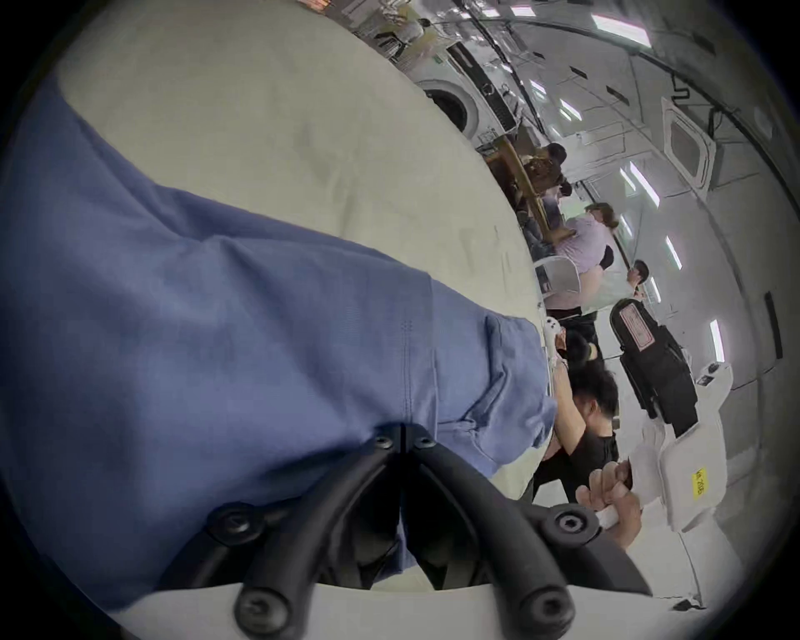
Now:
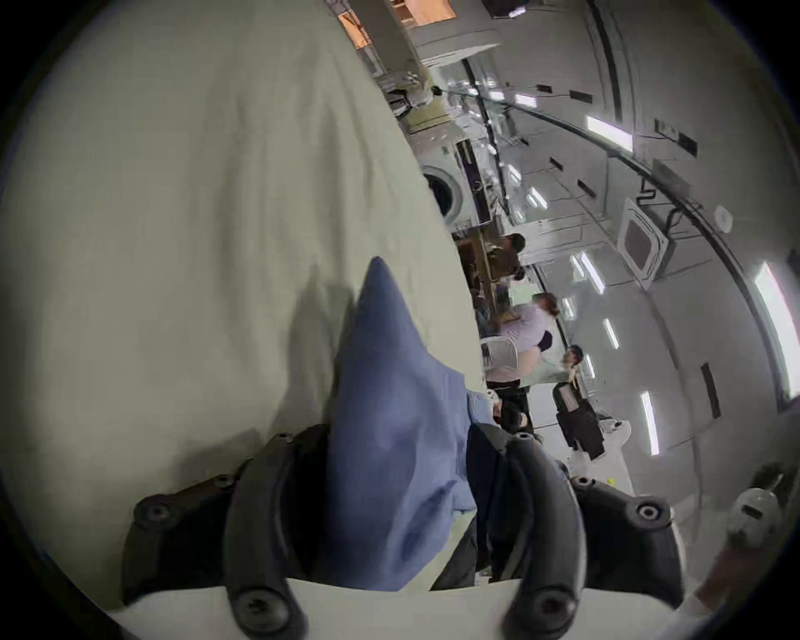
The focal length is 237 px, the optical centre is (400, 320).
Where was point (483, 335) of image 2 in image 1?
[537, 257]
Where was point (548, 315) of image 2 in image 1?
[606, 229]
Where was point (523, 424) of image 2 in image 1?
[592, 356]
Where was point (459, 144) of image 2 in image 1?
[450, 49]
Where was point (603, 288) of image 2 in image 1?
[658, 200]
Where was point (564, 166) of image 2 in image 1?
[587, 73]
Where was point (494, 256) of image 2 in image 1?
[533, 167]
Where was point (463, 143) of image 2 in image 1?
[456, 48]
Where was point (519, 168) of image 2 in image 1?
[541, 82]
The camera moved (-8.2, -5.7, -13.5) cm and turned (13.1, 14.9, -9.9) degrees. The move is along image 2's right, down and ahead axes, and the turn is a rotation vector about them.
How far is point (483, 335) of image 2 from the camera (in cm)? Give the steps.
Same point in image 1: (537, 257)
Lens distortion: too large to triangulate
Estimated depth ≈ 167.4 cm
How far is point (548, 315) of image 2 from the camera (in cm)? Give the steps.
Same point in image 1: (606, 229)
Lens distortion: too large to triangulate
Estimated depth ≈ 160.6 cm
